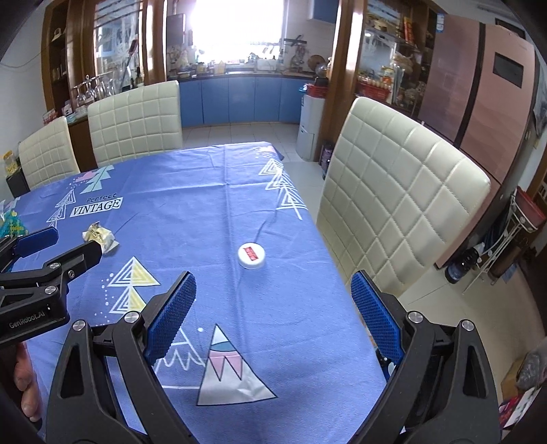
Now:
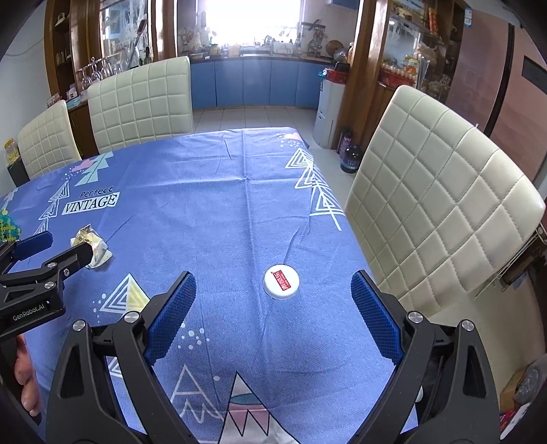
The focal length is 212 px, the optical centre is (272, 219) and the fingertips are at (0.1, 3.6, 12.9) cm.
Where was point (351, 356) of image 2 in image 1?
[310, 313]
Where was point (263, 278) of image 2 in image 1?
[237, 253]
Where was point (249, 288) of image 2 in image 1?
[227, 261]
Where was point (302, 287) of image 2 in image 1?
[267, 260]
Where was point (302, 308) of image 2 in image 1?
[267, 275]
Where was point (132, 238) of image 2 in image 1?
[134, 231]
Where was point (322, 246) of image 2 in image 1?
[285, 230]
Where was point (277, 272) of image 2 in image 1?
[248, 248]
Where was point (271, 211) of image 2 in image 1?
[245, 207]
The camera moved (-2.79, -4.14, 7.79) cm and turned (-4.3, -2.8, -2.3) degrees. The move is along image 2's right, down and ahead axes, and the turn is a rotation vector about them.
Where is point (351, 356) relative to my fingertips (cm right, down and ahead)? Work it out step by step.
Match in image 1: (310, 313)
Lens distortion: too large to triangulate
Depth by eye ≈ 17.8 cm
Right of the camera ≈ 8.4 cm
Down from the camera ≈ 14.6 cm
From the fingertips = (right, down, depth) - fingertips = (8.4, 14.6, 17.8) - (0.1, 3.6, 12.9) = (8.3, 11.0, 4.9) cm
Between the fingers? no
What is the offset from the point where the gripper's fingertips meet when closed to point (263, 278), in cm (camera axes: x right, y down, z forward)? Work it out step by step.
Match in image 1: (237, 253)
Lens distortion: small
With the camera's turn undone = (237, 253) rotated by (4.3, 2.8, 2.3) degrees = (247, 235)
Parallax in y = 235 - 278 = -43 px
Pixels from centre = 235 - 219 = 16 px
Depth = (focal length × move down - pixels from centre × move ahead) / parallax = (212 × (-4.14) - 16 × 7.79) / (-43) = (-877.68 - 124.64) / (-43) = -1002.32 / (-43) = 23.3 cm
Right of the camera = (x - centre x) × depth / focal length = (263 - 272) × 23.3 / 212 = -1.0 cm
Down from the camera = (y - centre y) × depth / focal length = (278 - 219) × 23.3 / 212 = 6.5 cm
From the fingertips = (right, down, depth) - fingertips = (-1.0, 6.5, 23.3) - (0.1, 3.6, 12.9) = (-1.1, 2.9, 10.4) cm
Between the fingers? no
